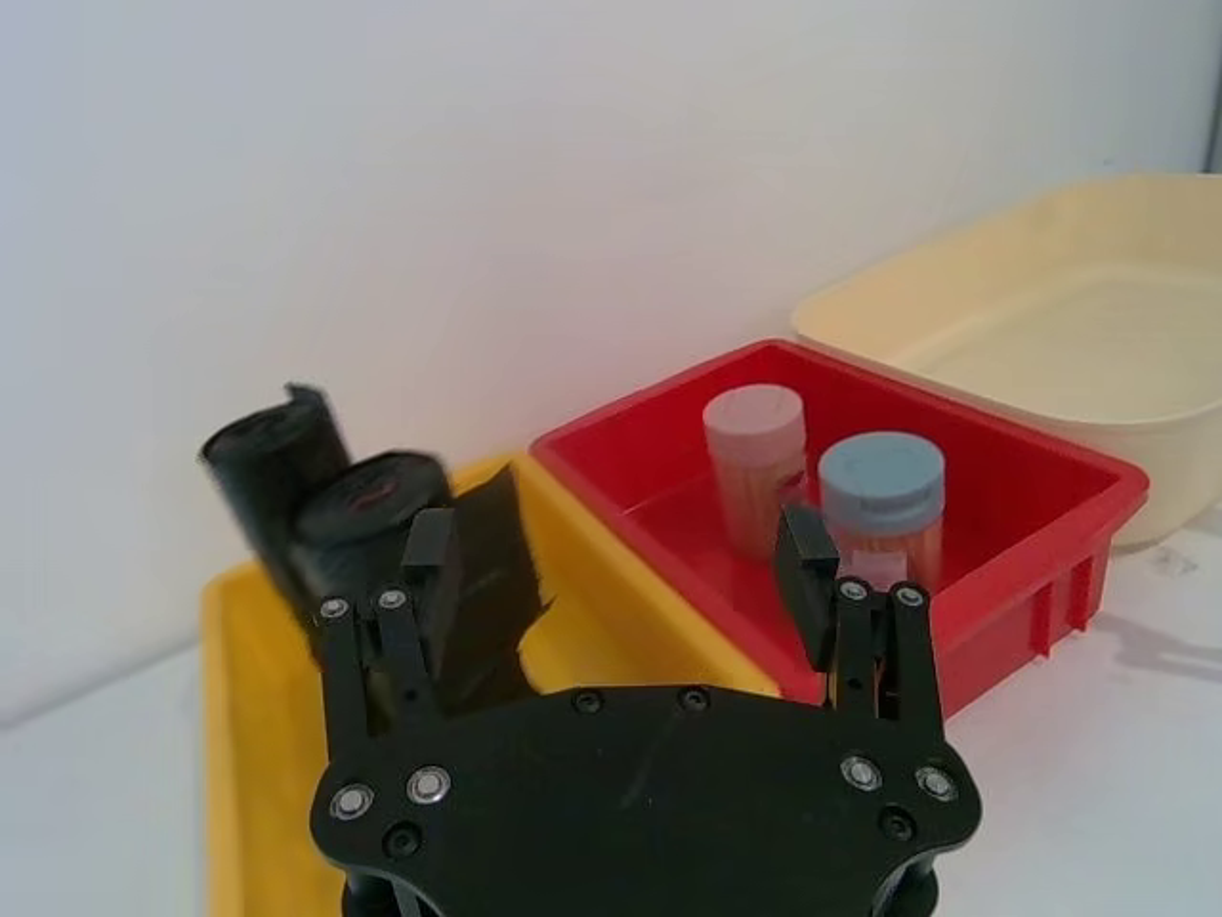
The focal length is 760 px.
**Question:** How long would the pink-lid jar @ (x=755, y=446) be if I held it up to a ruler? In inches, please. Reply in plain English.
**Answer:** The physical length of the pink-lid jar @ (x=755, y=446) comes to roughly 3.5 in.

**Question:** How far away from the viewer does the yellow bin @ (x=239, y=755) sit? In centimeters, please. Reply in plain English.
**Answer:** In this image, the depth of the yellow bin @ (x=239, y=755) is roughly 27.9 cm.

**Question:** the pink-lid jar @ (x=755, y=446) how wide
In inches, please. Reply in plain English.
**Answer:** To fit around the pink-lid jar @ (x=755, y=446), the fingers should spread 1.8 in.

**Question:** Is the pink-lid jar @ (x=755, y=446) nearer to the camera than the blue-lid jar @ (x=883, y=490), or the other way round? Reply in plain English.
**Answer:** Depth-wise, of the blue-lid jar @ (x=883, y=490) and the pink-lid jar @ (x=755, y=446), the nearer is the blue-lid jar.

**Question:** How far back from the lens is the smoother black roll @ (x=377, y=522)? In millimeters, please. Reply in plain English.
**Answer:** The distance from the camera to the smoother black roll @ (x=377, y=522) is 206 mm.

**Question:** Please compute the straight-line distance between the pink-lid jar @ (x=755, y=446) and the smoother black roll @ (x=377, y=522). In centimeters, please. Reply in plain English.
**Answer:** The direct distance between the pink-lid jar @ (x=755, y=446) and the smoother black roll @ (x=377, y=522) works out to 21.1 cm.

